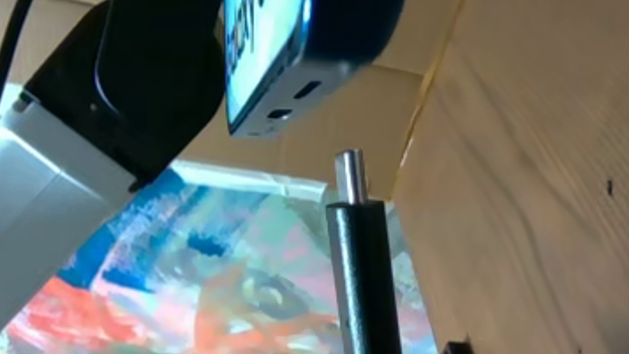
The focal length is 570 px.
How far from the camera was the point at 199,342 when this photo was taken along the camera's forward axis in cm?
109.4

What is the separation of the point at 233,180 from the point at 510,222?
0.486 meters

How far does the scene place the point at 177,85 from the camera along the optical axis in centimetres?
21.6

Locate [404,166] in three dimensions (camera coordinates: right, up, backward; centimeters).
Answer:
(13.7, 1.5, -86.2)

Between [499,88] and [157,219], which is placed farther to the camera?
[157,219]

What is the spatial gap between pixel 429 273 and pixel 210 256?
0.426 m

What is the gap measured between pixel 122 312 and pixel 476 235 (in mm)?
710

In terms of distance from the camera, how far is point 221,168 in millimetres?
883

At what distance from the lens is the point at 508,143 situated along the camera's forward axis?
0.554 meters

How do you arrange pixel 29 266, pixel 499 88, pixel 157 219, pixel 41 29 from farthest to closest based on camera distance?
pixel 157 219
pixel 41 29
pixel 499 88
pixel 29 266

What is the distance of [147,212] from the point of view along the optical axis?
3.057ft

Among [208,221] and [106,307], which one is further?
[106,307]

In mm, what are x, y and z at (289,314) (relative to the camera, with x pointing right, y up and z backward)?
(-44, -256, -1059)

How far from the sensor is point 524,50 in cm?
55.4

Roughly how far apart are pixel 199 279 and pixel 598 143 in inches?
29.50

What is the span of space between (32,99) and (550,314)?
0.387m

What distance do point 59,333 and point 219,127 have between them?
0.544 meters

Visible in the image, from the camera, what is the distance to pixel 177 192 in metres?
0.914

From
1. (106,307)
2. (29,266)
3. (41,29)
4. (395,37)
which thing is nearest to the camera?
(29,266)

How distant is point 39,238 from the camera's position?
238 millimetres

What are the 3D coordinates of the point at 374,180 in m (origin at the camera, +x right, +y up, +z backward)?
(0.094, -0.006, -0.879)

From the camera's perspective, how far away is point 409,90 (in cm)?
81.0

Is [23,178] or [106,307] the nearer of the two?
[23,178]
